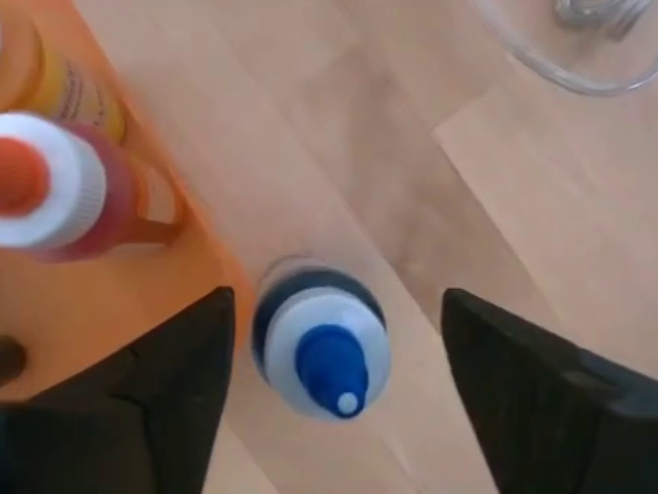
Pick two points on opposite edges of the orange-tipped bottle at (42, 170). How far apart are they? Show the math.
Physical size ≈ 2.6 cm
Edges: (25, 249), (53, 124)
Size in the image = √((53 - 25)² + (249 - 124)²) = 128 px
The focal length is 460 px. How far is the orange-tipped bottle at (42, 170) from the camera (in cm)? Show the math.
Distance = focal length · physical size / size in the image = 460 · 2.6 / 128 = 9.3 cm
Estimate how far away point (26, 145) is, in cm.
8.6
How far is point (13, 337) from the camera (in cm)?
18.3
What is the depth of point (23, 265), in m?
0.183
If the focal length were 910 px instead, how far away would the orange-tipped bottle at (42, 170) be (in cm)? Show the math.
Distance = focal length · physical size / size in the image = 910 · 2.6 / 128 = 18.5 cm
